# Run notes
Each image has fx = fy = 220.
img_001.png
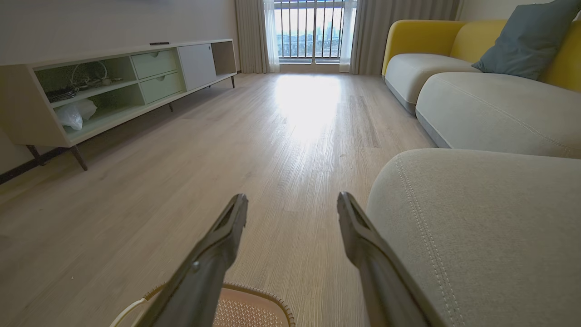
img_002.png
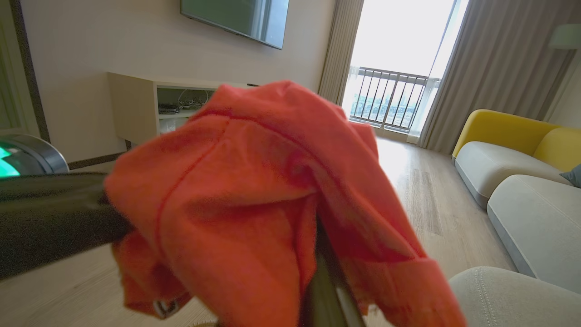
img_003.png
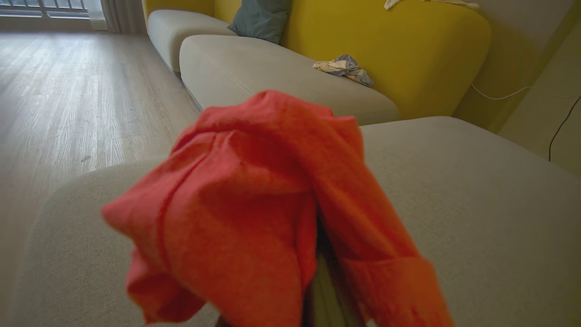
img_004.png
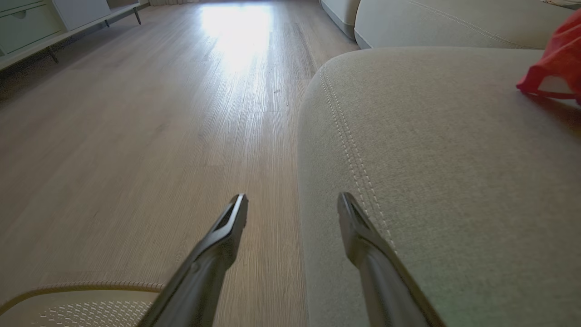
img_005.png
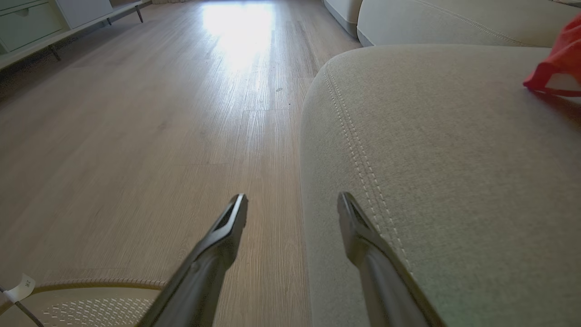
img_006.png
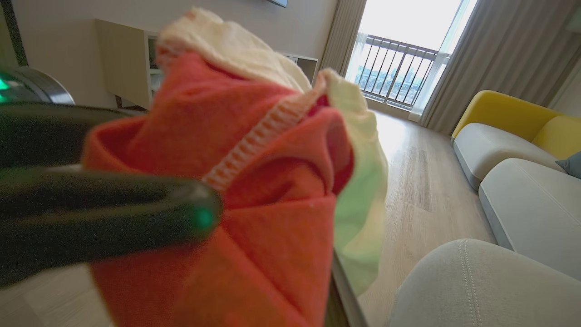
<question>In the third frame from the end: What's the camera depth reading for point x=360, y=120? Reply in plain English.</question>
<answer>It's roughly 0.224 m from the lens.</answer>
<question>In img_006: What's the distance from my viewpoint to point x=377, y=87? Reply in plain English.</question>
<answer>Depth: 3.449 m.</answer>
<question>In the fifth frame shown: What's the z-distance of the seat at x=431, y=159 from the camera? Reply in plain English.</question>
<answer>Maybe 0.166 m.</answer>
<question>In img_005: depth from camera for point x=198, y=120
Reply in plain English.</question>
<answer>0.837 m from the camera.</answer>
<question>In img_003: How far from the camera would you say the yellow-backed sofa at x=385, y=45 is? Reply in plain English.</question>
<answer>Approximately 0.879 m.</answer>
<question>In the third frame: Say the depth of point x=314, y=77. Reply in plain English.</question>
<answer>Its depth is about 0.791 m.</answer>
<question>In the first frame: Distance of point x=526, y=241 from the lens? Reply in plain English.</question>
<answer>0.250 m.</answer>
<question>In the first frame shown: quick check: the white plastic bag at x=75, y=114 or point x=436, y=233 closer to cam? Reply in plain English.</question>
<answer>Pretty sure it's point x=436, y=233.</answer>
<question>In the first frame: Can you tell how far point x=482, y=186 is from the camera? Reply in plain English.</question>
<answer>It's roughly 0.346 m from the lens.</answer>
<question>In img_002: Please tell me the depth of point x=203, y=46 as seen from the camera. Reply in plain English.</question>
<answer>Roughly 1.606 m from the viewpoint.</answer>
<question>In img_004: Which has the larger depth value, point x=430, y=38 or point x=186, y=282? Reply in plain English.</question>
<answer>Point x=430, y=38, by depth.</answer>
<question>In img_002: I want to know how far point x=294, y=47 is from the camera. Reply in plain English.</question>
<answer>I'd estimate 2.641 m.</answer>
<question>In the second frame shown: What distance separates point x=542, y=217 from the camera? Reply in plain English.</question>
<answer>0.875 m or so.</answer>
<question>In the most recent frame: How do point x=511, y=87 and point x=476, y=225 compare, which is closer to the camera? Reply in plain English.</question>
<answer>point x=476, y=225</answer>
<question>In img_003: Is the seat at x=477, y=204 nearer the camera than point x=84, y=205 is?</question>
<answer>no</answer>
